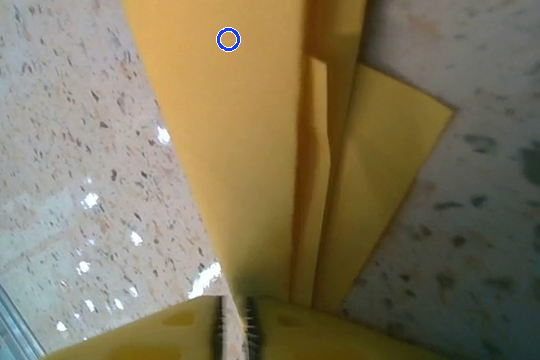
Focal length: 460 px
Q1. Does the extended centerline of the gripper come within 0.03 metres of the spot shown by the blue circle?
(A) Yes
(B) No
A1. (B) No

